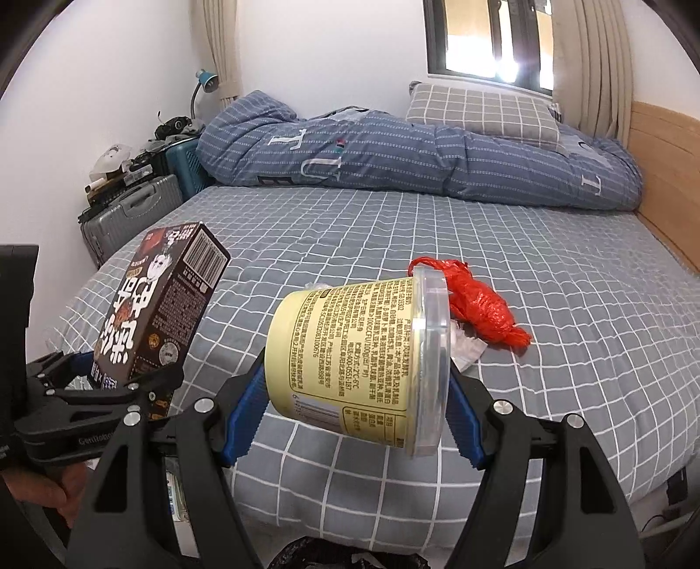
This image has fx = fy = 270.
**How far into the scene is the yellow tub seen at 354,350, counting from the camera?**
roughly 8.8 cm

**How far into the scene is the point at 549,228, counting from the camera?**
roughly 62.5 cm

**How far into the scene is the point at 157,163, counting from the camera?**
roughly 84.8 cm

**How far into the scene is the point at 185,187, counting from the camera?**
roughly 96.3 cm

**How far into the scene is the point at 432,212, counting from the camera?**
roughly 70.4 cm

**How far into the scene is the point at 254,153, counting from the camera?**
roughly 90.0 cm

